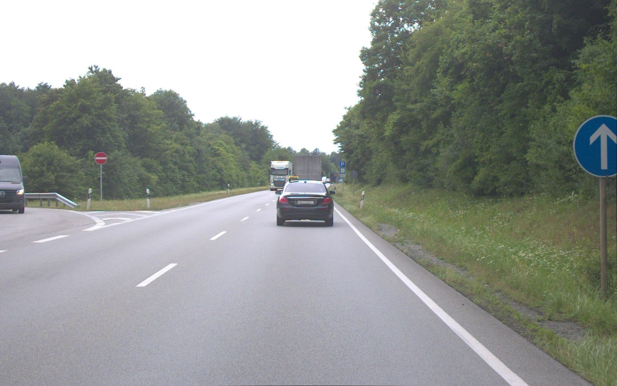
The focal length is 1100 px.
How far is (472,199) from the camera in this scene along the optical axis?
146 feet

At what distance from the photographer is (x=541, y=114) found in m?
33.0

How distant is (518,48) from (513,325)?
23.3 meters

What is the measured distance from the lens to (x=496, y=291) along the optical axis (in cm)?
1432

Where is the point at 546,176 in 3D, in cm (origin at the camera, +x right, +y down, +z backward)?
(655, -34, -3013)

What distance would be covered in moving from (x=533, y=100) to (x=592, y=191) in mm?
6937

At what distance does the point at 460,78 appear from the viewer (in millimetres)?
48230

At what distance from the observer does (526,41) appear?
108ft

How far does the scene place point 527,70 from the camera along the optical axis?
3529 centimetres

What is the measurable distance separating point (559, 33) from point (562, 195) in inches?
225

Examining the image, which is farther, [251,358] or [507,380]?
[251,358]

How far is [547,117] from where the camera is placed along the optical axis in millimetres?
33056

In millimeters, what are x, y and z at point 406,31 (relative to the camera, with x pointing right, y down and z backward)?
(5947, -9288, -65314)

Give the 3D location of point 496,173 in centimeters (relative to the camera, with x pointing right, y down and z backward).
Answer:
(660, -53, -3815)

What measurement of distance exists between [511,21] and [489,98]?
379 cm

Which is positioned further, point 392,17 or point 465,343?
point 392,17

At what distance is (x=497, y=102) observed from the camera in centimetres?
4190

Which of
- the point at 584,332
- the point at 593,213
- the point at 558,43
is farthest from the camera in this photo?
the point at 558,43

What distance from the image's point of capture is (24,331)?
409 inches

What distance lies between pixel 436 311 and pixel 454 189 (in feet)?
133

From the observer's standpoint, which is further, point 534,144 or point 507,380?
point 534,144

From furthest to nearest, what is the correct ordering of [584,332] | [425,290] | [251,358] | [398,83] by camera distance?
[398,83]
[425,290]
[584,332]
[251,358]

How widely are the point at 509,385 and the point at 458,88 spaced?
3605 cm
